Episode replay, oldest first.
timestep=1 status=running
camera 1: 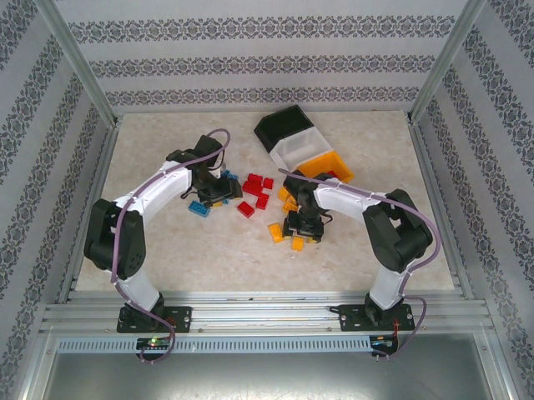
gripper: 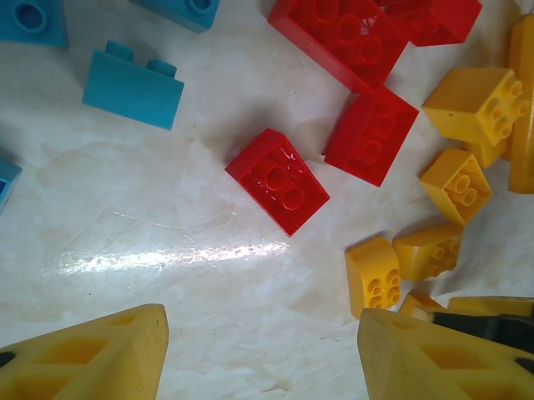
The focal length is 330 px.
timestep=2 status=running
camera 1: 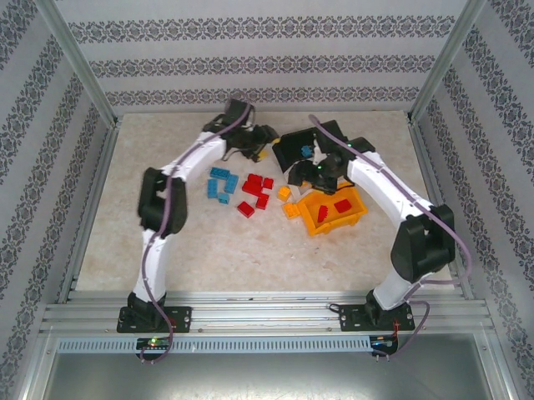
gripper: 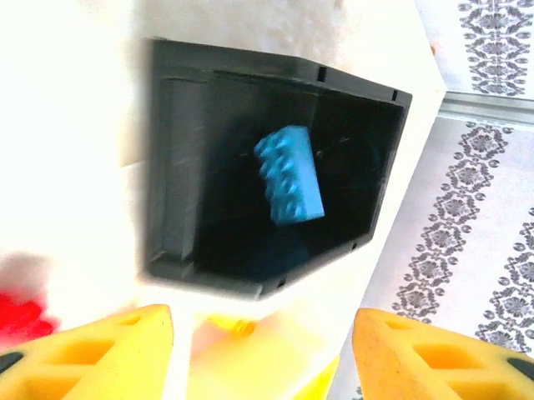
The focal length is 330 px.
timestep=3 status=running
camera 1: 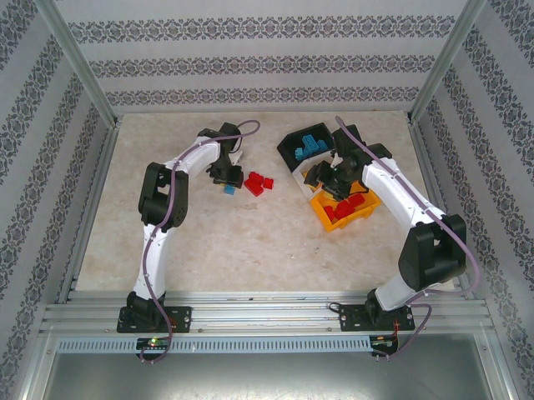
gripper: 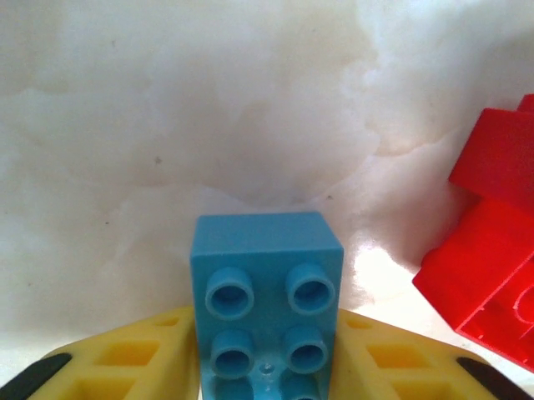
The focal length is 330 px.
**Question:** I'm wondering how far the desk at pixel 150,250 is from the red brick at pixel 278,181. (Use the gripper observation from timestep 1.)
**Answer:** 7.8 cm

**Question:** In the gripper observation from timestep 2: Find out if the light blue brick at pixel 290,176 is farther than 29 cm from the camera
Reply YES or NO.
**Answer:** NO

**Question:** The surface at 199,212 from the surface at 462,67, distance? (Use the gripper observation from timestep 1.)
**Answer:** 18.6 cm

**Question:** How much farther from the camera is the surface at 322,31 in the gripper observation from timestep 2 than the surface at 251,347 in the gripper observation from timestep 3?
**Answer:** 19.1 cm

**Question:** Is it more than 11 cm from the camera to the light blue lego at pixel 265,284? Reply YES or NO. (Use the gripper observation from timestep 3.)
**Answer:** NO

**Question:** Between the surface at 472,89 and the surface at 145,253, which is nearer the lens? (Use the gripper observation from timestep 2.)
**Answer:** the surface at 145,253

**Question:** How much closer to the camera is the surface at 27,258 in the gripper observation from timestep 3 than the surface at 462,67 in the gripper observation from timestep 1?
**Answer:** 12.3 cm

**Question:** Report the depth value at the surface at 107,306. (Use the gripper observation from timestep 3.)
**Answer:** 8.9 cm

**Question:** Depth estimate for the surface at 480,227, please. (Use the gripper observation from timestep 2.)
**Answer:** 55.0 cm

